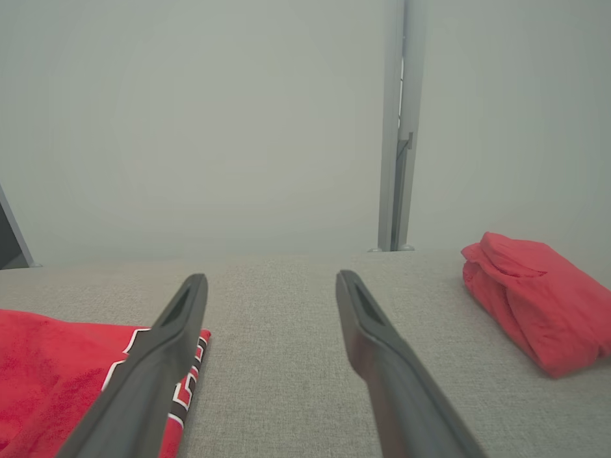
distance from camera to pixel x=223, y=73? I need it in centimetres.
approx. 66.3 centimetres
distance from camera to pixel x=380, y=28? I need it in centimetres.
approx. 64.6 centimetres
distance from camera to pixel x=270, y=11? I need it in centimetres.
approx. 62.9 centimetres
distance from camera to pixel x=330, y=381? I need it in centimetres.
approx. 25.5 centimetres
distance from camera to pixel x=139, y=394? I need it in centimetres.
approx. 5.7 centimetres
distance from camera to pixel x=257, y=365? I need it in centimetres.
approx. 27.0 centimetres
